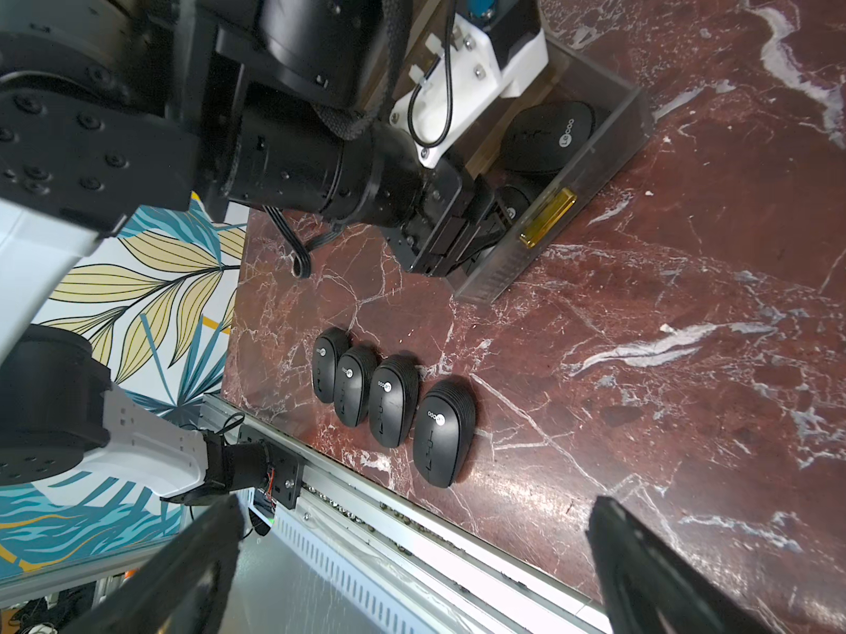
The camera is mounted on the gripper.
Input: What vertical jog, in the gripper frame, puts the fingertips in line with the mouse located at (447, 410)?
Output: The gripper should go 0.145 m down.
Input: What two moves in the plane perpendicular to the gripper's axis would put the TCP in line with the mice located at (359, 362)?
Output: Move 0.067 m to the left and 0.159 m down.
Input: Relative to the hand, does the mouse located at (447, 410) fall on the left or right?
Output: The mouse located at (447, 410)? right.
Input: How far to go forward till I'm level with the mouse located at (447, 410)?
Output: Approximately 0.205 m.
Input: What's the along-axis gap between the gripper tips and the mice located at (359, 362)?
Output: The mice located at (359, 362): 0.302 m.
